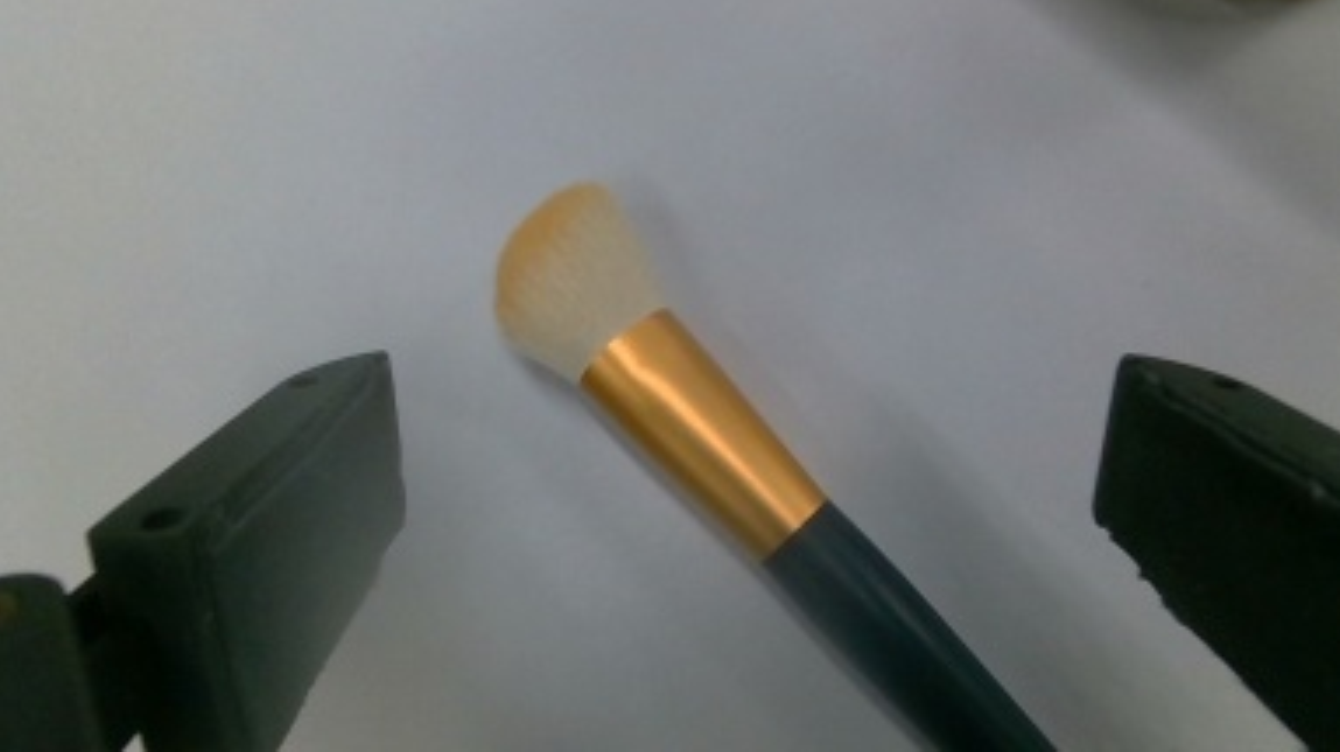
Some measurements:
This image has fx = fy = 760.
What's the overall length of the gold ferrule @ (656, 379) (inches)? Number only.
1.8
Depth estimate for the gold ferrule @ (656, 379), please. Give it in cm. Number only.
13.7
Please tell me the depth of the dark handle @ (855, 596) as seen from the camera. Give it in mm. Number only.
126
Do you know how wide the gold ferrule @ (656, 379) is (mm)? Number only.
20
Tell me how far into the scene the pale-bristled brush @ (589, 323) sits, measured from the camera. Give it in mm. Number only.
139
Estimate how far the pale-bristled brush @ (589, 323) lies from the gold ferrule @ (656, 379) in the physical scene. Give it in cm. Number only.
1.6
